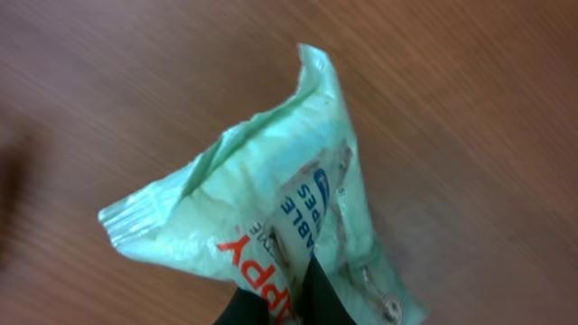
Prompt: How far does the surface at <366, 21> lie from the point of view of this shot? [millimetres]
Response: It's about 112 mm away.

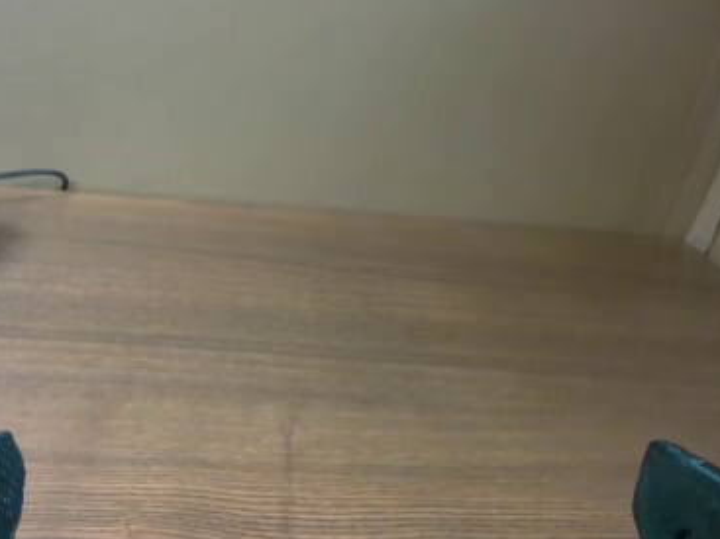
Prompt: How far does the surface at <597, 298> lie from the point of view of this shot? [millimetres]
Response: It's about 593 mm away.

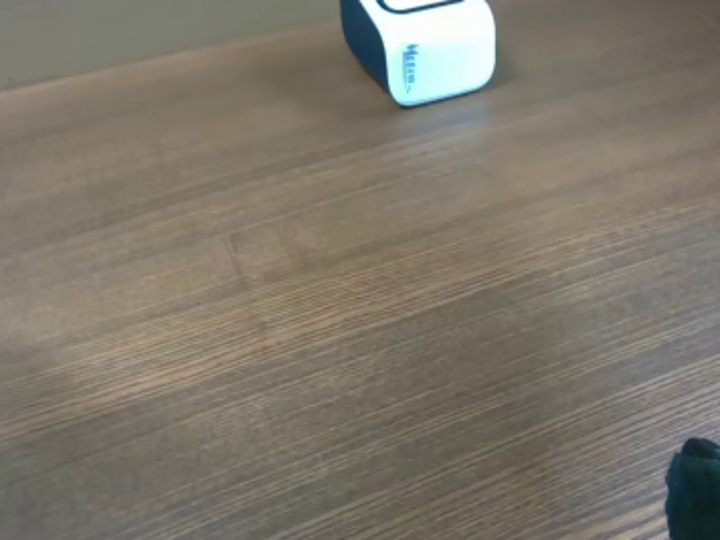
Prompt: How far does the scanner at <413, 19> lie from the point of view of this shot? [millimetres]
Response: It's about 461 mm away.

